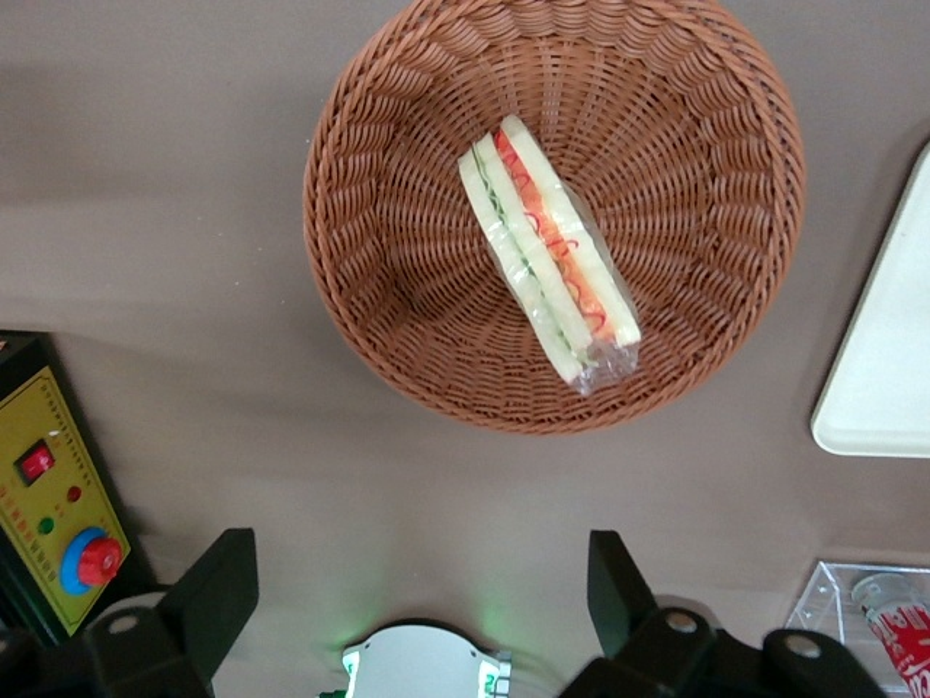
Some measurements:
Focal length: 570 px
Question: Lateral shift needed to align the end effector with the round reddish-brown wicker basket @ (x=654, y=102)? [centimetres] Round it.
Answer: 12 centimetres right.

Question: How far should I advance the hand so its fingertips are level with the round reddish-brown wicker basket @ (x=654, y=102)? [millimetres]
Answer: 197 millimetres.

